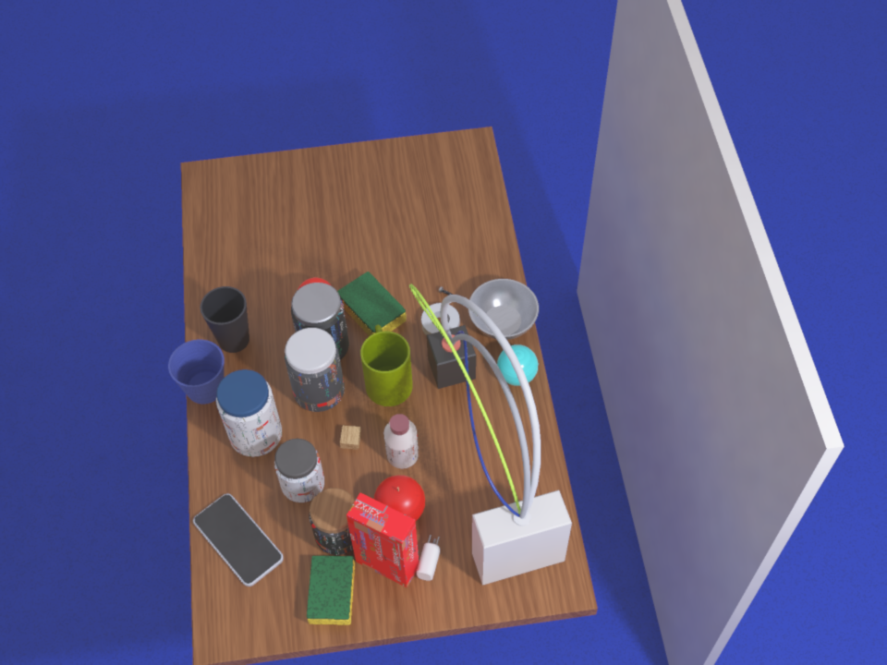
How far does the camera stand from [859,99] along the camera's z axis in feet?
10.15

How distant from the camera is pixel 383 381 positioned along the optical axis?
183.7cm

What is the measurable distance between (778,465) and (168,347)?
1618 mm

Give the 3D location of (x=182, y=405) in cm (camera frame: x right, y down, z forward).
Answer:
(-58.7, 16.5, 262.2)

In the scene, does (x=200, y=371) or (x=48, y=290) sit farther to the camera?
(x=48, y=290)

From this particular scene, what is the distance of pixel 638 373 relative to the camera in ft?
7.31

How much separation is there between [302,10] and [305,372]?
181.2cm

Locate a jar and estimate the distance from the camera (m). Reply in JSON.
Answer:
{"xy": [249, 413], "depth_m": 1.744}

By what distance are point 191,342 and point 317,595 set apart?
0.47 m

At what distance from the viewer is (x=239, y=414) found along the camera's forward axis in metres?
1.74

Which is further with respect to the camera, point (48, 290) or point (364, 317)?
point (48, 290)

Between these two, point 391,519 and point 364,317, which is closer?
point 391,519

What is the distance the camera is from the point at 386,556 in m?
1.67

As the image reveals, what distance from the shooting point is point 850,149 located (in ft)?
9.84

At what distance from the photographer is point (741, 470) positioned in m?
1.66

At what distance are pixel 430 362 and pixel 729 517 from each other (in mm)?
537

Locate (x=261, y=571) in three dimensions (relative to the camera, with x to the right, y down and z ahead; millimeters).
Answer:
(-273, 358, 1746)

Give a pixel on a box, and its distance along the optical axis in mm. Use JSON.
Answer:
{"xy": [383, 539], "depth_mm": 1618}

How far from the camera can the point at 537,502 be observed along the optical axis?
5.414 feet
